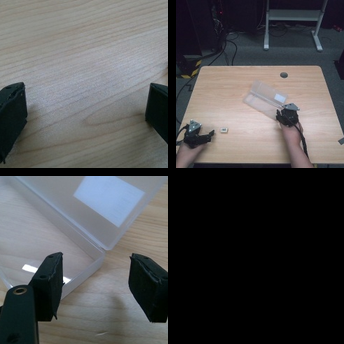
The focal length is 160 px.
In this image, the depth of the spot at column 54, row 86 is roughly 112 mm.
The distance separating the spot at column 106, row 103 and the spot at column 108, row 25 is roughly 75 mm.
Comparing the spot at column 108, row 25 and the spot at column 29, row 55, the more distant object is the spot at column 108, row 25.
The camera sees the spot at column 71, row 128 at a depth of 99 mm.
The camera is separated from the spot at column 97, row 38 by 137 mm.
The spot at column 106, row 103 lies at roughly 109 mm from the camera.
